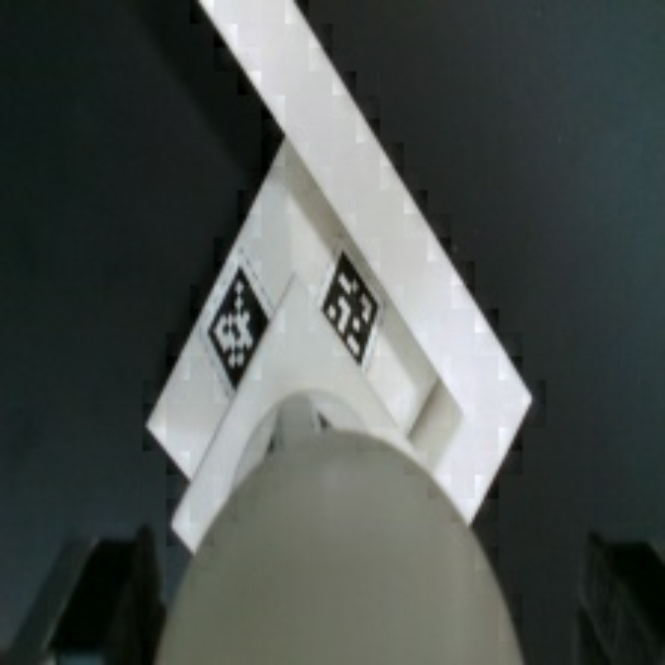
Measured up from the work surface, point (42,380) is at 0.0 centimetres.
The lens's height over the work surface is 19.6 centimetres.
